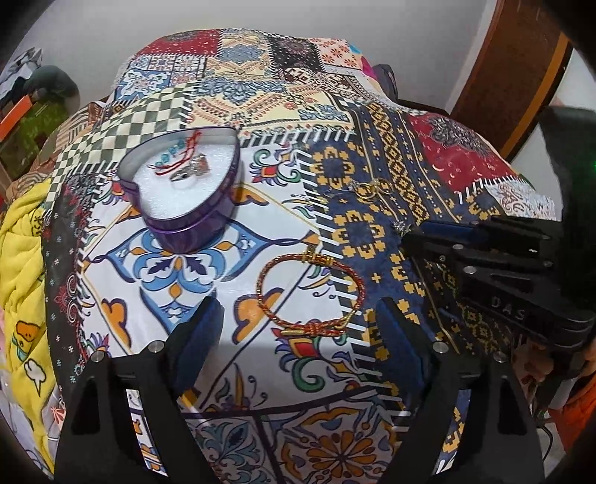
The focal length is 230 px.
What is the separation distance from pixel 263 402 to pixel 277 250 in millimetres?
93

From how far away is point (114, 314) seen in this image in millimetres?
101

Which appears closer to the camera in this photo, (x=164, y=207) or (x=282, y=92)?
(x=164, y=207)

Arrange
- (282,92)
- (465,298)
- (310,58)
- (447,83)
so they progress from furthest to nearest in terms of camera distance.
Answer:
1. (447,83)
2. (310,58)
3. (282,92)
4. (465,298)

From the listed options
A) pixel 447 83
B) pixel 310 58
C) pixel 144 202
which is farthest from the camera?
pixel 447 83

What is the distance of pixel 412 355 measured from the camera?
0.067 m

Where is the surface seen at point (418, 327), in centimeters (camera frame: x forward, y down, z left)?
(8.0, 3.6, -4.9)

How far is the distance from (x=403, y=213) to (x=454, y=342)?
0.378 ft

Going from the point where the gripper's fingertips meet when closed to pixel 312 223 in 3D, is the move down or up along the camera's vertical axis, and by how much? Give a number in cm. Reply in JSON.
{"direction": "up", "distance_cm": 4.6}

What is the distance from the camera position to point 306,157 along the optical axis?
196mm

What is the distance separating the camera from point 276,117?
0.196 m

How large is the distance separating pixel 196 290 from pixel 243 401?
0.220ft

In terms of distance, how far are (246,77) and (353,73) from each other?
12.23 inches

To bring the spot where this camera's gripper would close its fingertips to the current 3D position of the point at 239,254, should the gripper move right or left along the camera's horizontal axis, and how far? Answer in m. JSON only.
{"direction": "left", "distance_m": 0.037}

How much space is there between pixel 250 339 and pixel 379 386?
0.073m

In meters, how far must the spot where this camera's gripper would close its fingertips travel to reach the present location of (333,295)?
0.022

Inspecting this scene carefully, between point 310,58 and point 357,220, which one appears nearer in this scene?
point 357,220

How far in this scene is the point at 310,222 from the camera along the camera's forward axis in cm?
16.3

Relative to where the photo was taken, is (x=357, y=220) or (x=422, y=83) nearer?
(x=357, y=220)

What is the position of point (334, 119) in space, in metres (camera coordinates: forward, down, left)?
(0.203, -0.119, -0.036)

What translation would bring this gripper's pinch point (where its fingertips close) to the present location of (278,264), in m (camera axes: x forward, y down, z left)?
(0.011, -0.020, 0.013)

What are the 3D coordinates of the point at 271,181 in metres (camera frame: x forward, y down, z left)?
(0.181, -0.047, 0.022)

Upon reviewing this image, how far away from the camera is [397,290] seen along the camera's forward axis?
141 millimetres

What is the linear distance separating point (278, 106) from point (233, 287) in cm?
18.0

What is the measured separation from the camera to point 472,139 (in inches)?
9.07

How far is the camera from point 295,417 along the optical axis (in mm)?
83

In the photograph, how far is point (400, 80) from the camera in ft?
4.408
